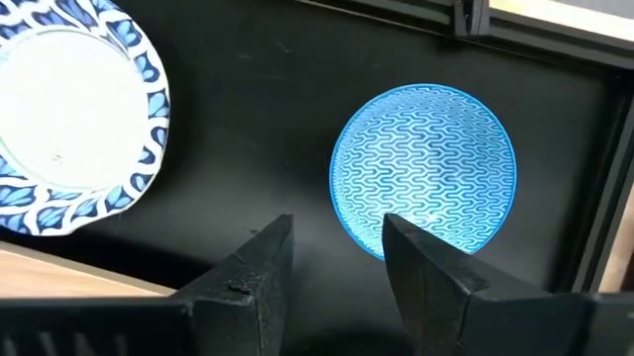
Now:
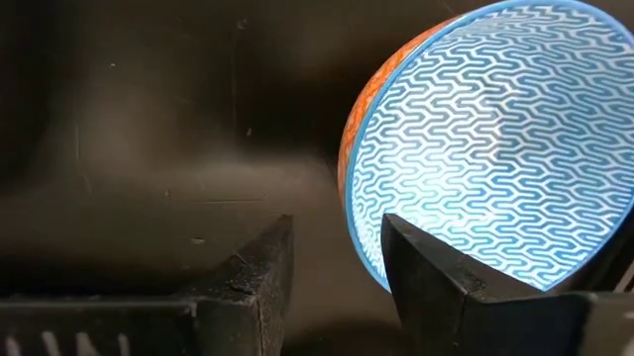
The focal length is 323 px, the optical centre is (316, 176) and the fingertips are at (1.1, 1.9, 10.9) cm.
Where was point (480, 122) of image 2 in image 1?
[430, 157]
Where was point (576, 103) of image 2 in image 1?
[478, 140]
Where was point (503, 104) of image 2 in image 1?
[443, 145]
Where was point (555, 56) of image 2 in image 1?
[455, 113]
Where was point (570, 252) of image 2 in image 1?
[483, 231]
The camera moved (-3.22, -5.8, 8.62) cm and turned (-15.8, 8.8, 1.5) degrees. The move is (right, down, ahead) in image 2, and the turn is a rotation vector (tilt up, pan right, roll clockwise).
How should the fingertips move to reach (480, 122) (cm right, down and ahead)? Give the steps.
Match in image 1: (430, 157)
Lens distortion: small
With the camera's turn undone = (430, 157) rotated by (15.8, -8.8, -1.5) degrees = (379, 64)
Shift in x = 379 - 480 = -101 px
Pixels from centre = 379 - 316 = 63 px
Depth = (focal length * move right - pixels from centre * move ahead) / shift = (323 * (-3.22) - 63 * 8.62) / (-101) = (-1040.06 - 543.06) / (-101) = -1583.12 / (-101) = 15.7 cm
Right of the camera = (x - centre x) * depth / focal length = (480 - 316) * 15.7 / 323 = 8.0 cm
Down from the camera = (y - centre y) * depth / focal length = (122 - 176) * 15.7 / 323 = -2.6 cm
From the fingertips = (right, down, depth) - fingertips = (8.0, -2.6, 15.7) - (1.1, 1.9, 10.9) = (6.9, -4.5, 4.8) cm
Between the fingers? no
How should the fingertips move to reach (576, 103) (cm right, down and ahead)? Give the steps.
Match in image 1: (478, 140)
Lens distortion: small
With the camera's turn undone = (478, 140) rotated by (15.8, -8.8, -1.5) degrees = (427, 46)
Shift in x = 427 - 576 = -149 px
Pixels from centre = 427 - 316 = 111 px
Depth = (focal length * move right - pixels from centre * move ahead) / shift = (323 * (-3.22) - 111 * 8.62) / (-149) = (-1040.06 - 956.82) / (-149) = -1996.88 / (-149) = 13.4 cm
Right of the camera = (x - centre x) * depth / focal length = (576 - 316) * 13.4 / 323 = 10.8 cm
Down from the camera = (y - centre y) * depth / focal length = (103 - 176) * 13.4 / 323 = -3.0 cm
From the fingertips = (right, down, depth) - fingertips = (10.8, -3.0, 13.4) - (1.1, 1.9, 10.9) = (9.7, -4.9, 2.5) cm
Between the fingers? no
